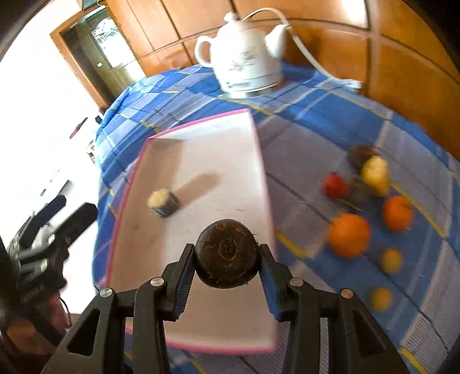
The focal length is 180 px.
If the two vertical halves of the frame changed places, would the red tomato @ 336,188 be found to the left of the centre line? -> yes
Which direction, right or left in the image, do you nudge the dark round fruit @ 227,256 to move it nearer the red tomato @ 336,188? -> right
If you ran a tape measure from the lens to each object, which of the dark round fruit @ 227,256 or the red tomato @ 336,188 would give the larger reading? -> the red tomato
Suppose we store range-from-camera for the dark round fruit @ 227,256 and the red tomato @ 336,188. Which gets the minimum of the two ranges, the red tomato @ 336,188 or the dark round fruit @ 227,256? -> the dark round fruit
